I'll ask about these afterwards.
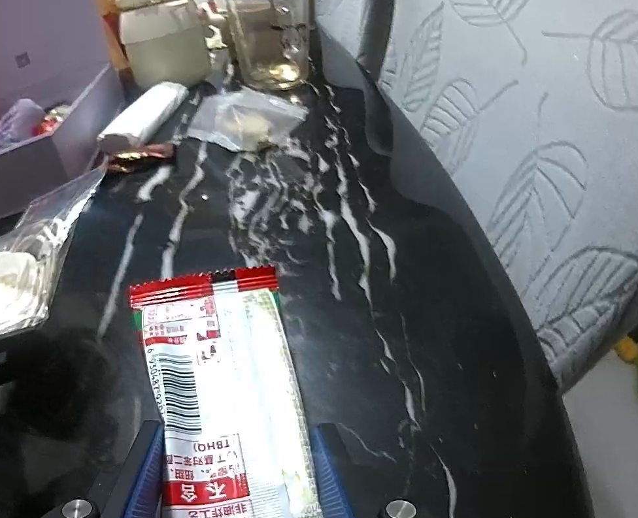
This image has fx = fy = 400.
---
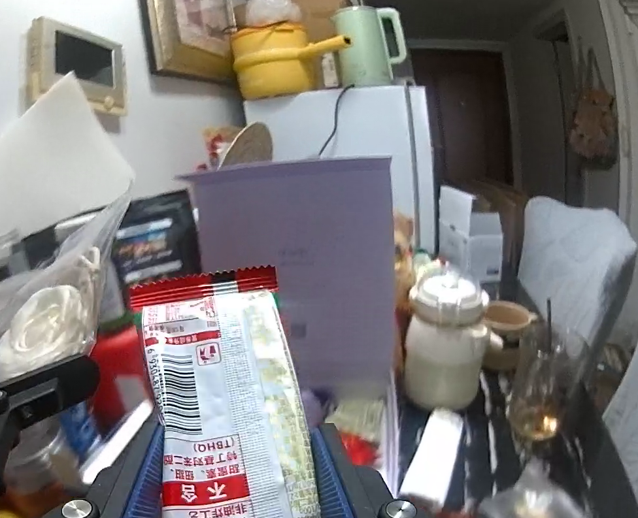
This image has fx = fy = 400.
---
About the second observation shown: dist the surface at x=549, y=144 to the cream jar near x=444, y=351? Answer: ~3.233 m
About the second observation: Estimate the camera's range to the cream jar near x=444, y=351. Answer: Close to 0.415 m.
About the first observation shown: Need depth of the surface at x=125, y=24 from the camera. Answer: I'd say 0.363 m.
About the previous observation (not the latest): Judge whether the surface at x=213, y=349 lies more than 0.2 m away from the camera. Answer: No.
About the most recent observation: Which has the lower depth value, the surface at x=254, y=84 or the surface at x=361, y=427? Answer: Pretty sure it's the surface at x=361, y=427.
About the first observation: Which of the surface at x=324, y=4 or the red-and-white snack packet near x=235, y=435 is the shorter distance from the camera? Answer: The red-and-white snack packet near x=235, y=435, I think.
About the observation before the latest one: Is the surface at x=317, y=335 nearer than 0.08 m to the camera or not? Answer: No.
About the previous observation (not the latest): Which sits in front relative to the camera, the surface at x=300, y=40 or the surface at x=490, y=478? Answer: The surface at x=490, y=478, it seems.
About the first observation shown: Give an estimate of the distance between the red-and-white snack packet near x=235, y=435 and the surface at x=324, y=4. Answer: 0.924 m
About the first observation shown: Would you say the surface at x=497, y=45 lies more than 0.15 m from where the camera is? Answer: Yes.
